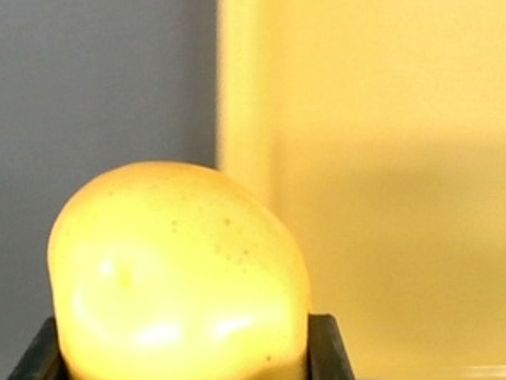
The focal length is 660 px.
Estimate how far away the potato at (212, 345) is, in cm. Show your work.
Actual size ~ 5.0 cm
Edges: (60, 349), (307, 343)
Size in the image = sqrt((307 - 60)**2 + (349 - 343)**2) = 247 px
Depth = focal length * actual size / size in the image = 660 * 5.0 / 247 = 13.4 cm
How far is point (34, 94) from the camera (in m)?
0.32
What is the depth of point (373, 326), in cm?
33.8
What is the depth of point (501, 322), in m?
0.34
